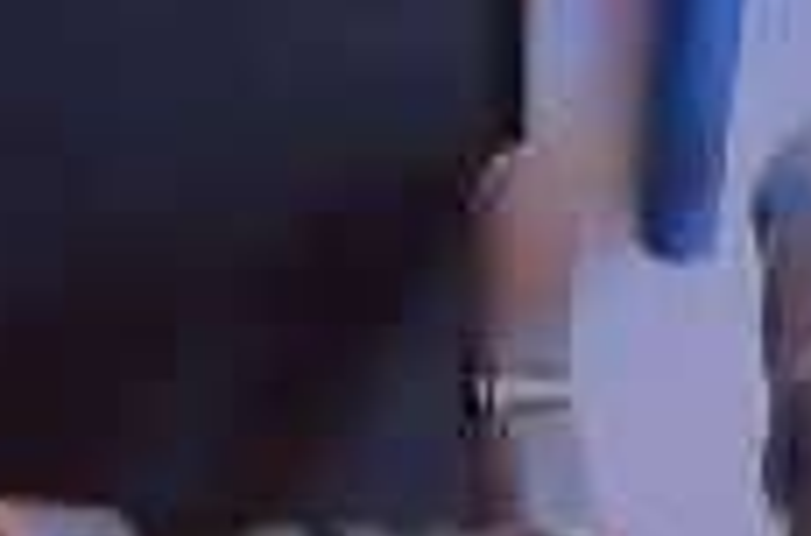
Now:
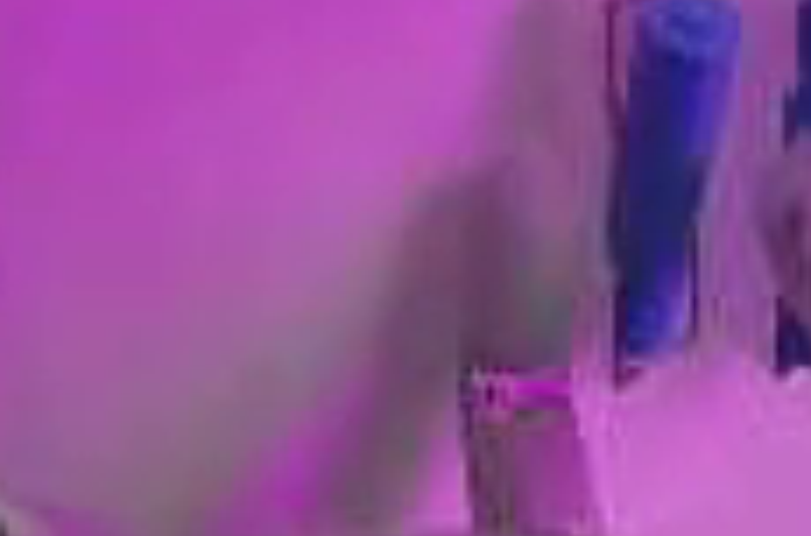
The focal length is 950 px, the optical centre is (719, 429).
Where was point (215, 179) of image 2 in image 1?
out of view
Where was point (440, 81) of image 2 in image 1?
out of view
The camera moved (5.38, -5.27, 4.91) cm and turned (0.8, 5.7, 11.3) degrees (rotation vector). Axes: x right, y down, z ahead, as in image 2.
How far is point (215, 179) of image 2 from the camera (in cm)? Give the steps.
In image 1: out of view, so can't triangulate
Estimated depth: about 10.6 cm
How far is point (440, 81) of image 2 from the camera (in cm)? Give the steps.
In image 1: out of view, so can't triangulate
Estimated depth: about 12.5 cm
